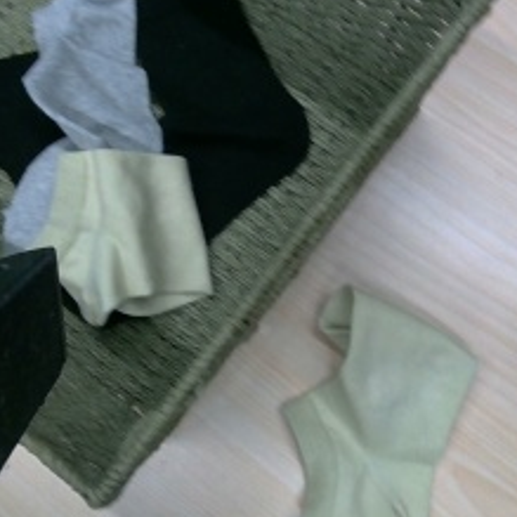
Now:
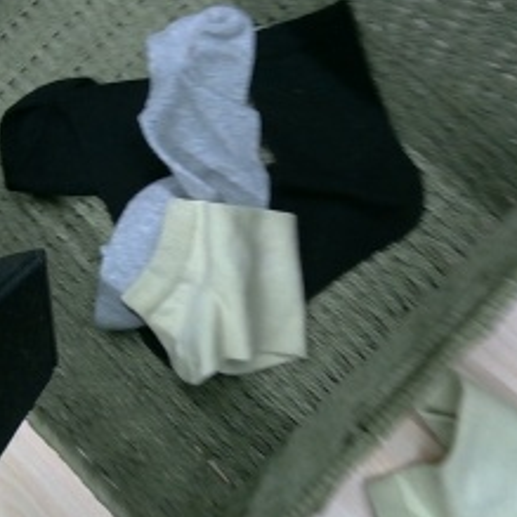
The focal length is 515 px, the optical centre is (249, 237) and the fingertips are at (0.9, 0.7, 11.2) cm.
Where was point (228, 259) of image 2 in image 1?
[119, 200]
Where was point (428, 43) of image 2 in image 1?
out of view
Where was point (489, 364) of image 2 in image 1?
[375, 271]
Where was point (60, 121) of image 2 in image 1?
out of view
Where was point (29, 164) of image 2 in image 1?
out of view
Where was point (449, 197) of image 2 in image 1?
[332, 129]
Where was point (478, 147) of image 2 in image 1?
[355, 81]
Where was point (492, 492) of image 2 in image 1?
[394, 392]
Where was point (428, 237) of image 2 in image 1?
[317, 168]
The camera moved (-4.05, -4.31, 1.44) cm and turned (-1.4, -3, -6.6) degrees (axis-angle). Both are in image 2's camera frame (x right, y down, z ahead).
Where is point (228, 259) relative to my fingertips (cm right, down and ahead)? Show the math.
In image 1: (119, 200)
Lens distortion: small
Corrected for the turn = (119, 200) rotated by (1.4, 3, 6.6) degrees = (153, 175)
Disparity in y = 175 - 259 = -84 px
Pixels from centre = 175 - 237 = -62 px
Depth = (focal length * move down - pixels from centre * move ahead) / disparity = (515 * (-4.31) - (-62) * 1.44) / (-84) = (-2219.65 - (-89.28)) / (-84) = -2130.37 / (-84) = 25.4 cm
Right of the camera = (x - centre x) * depth / focal length = (228 - 249) * 25.4 / 515 = -1.0 cm
Down from the camera = (y - centre y) * depth / focal length = (259 - 237) * 25.4 / 515 = 1.1 cm
Offset = (right, down, depth) - fingertips = (-1.0, 1.1, 25.4) - (0.9, 0.7, 11.2) = (-1.9, 0.4, 14.2) cm
Would the fingertips close on that exact spot? no
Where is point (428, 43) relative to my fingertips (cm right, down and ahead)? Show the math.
In image 1: out of view, so can't triangulate
Depth: about 27.6 cm
Right of the camera = (x - centre x) * depth / focal length = (428 - 249) * 27.6 / 515 = 9.6 cm
Down from the camera = (y - centre y) * depth / focal length = (43 - 237) * 27.6 / 515 = -10.4 cm
Offset = (right, down, depth) - fingertips = (9.6, -10.4, 27.6) - (0.9, 0.7, 11.2) = (8.7, -11.1, 16.4) cm
Would the fingertips close on that exact spot? no
